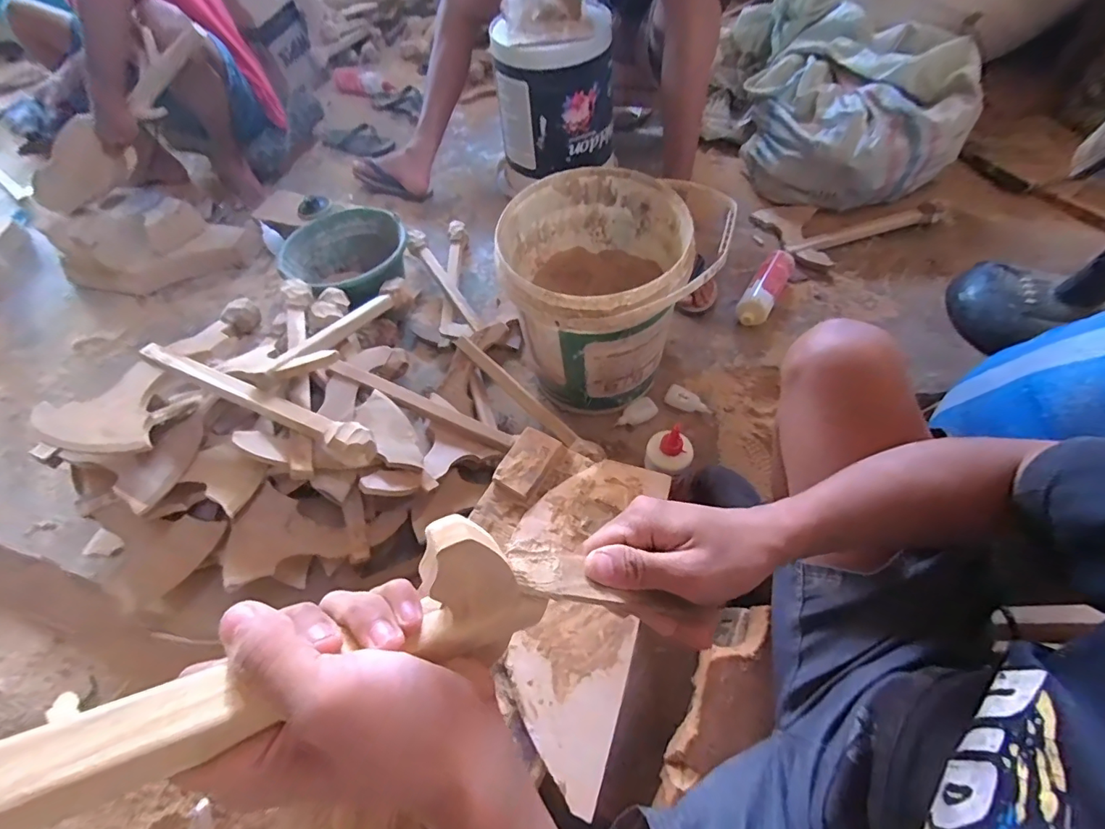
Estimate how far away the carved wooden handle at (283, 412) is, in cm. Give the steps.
Endpoints: (154, 344), (373, 461)
Actual size ≈ 34.8 cm
Size in the image = sqrt((373 - 154)^2 + (461 - 344)^2) = 248 px
Focal length ≈ 470 px
Depth = focal length * actual size / size in the image = 470 * 34.8 / 248 = 66.0 cm
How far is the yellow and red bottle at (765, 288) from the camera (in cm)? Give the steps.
Endpoints: (787, 251), (744, 326)
Actual size ≈ 18.9 cm
Size in the image = sqrt((787 - 744)^2 + (326 - 251)^2) = 86 px
Depth = focal length * actual size / size in the image = 470 * 18.9 / 86 = 103.3 cm
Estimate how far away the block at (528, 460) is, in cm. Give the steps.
Endpoints: (546, 434), (506, 493)
Actual size ≈ 10.0 cm
Size in the image = sqrt((546 - 506)^2 + (493 - 434)^2) = 71 px
Depth = focal length * actual size / size in the image = 470 * 10.0 / 71 = 66.2 cm
